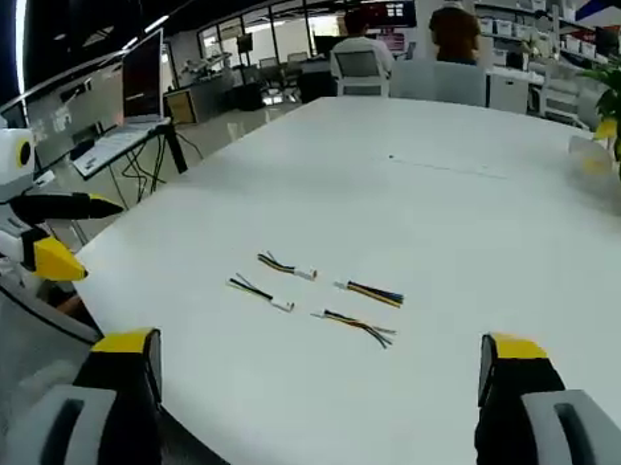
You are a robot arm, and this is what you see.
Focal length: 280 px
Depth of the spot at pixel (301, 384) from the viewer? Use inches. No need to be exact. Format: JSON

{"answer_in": 9}

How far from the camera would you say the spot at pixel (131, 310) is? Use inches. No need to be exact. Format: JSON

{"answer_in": 13}

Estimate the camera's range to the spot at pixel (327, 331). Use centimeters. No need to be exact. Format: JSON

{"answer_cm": 27}

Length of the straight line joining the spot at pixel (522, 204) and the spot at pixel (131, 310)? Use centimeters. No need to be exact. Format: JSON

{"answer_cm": 63}

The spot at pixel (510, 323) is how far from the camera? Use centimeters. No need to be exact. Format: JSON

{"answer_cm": 23}

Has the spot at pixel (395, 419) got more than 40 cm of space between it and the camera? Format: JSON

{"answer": false}

